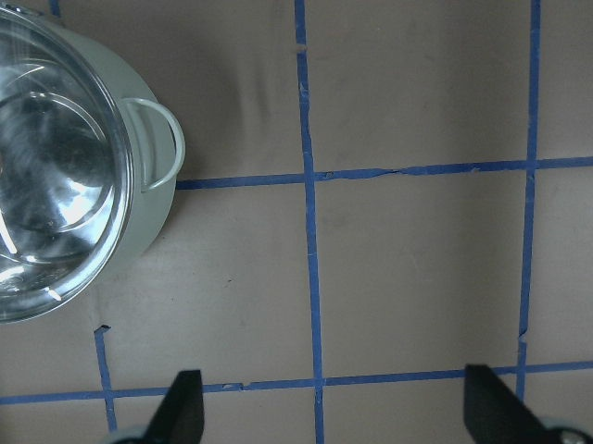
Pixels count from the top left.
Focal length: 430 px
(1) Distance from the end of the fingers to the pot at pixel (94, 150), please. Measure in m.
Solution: 0.344
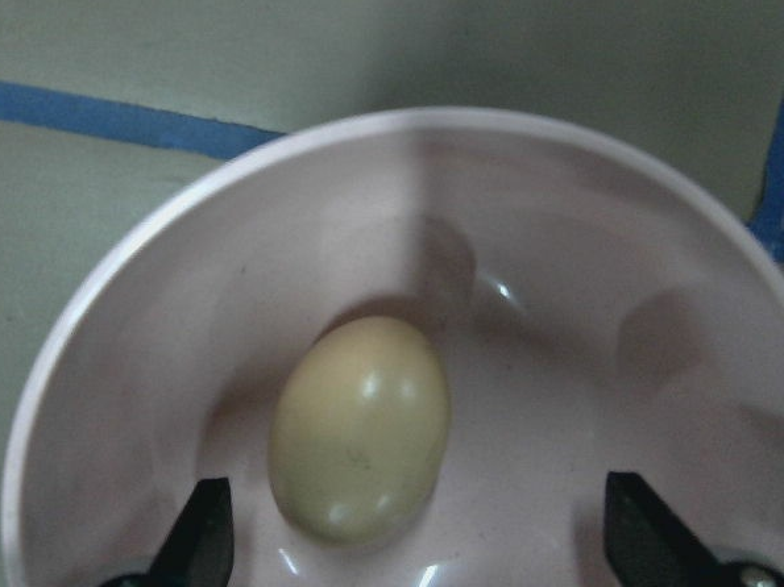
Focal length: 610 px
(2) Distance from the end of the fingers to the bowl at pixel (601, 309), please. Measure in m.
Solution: 0.067
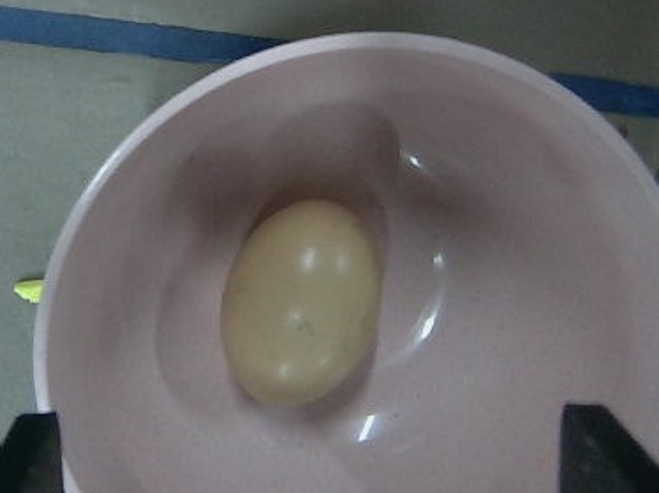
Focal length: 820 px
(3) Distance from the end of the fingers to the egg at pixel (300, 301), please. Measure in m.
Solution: 0.051
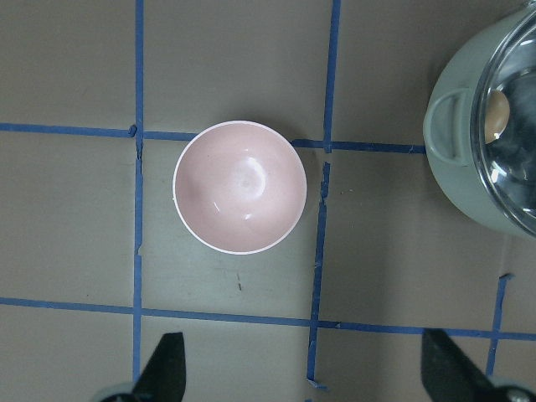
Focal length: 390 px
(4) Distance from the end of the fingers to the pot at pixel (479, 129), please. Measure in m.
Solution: 0.286
